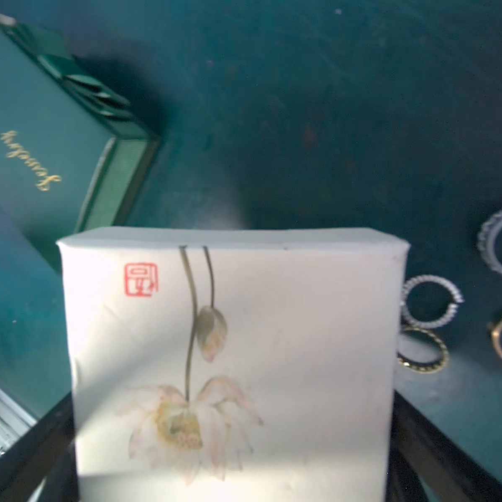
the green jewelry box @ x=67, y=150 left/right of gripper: Left
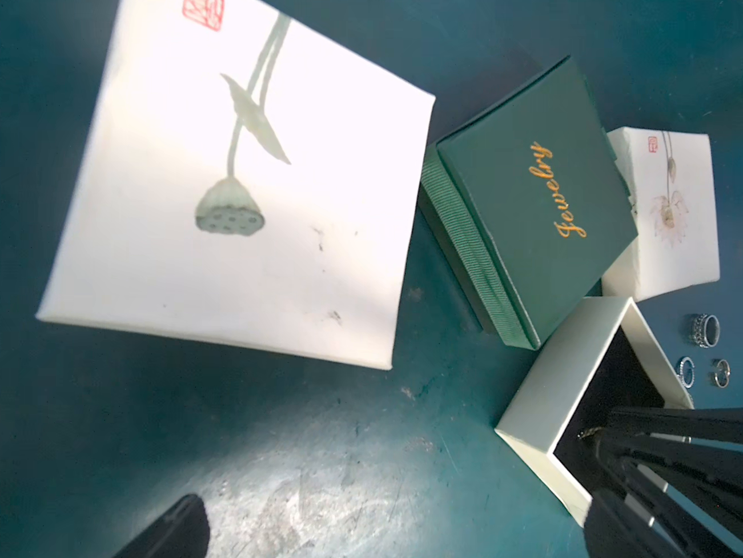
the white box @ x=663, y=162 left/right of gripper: Right
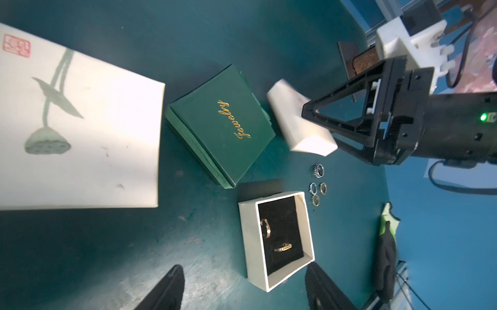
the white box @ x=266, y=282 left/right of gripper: Right
